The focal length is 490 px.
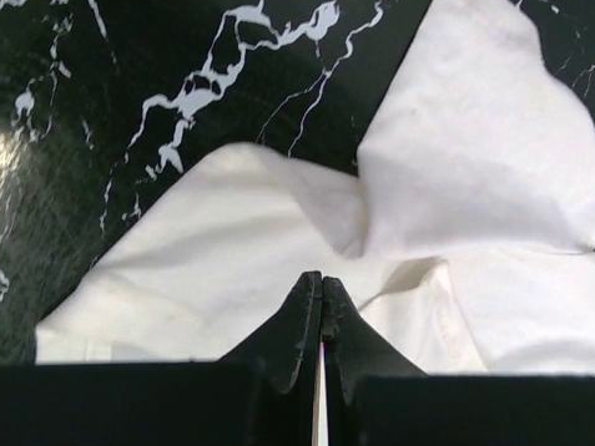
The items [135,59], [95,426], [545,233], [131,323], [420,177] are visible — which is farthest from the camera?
[545,233]

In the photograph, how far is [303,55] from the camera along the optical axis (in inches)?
8.99

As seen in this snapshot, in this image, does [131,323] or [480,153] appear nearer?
[131,323]

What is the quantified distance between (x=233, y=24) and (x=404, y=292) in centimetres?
16.6

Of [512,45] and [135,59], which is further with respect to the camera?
[512,45]

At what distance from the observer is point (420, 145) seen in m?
0.259

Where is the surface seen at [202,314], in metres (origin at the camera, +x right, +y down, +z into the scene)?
(-0.045, 0.044, 0.235)

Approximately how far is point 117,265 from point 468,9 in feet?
0.716

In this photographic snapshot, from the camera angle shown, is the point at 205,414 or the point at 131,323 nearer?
the point at 205,414

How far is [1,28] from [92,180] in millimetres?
63

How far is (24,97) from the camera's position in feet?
0.629

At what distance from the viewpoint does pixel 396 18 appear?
0.794 ft

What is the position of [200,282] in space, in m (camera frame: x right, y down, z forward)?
(-0.045, 0.028, 0.231)

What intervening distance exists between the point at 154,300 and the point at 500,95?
0.711 feet

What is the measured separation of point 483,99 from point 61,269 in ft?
0.754

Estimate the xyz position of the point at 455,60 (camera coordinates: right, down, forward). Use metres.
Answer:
(0.085, -0.088, 0.257)

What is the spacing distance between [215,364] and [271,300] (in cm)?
21.3

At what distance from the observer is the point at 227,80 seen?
21.8 cm

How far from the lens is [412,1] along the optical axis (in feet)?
0.799

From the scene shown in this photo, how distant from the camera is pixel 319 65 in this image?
0.763 ft

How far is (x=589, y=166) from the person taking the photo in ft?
0.994

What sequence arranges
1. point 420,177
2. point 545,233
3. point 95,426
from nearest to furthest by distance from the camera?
point 95,426 < point 420,177 < point 545,233

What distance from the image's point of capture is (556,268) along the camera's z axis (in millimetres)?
323
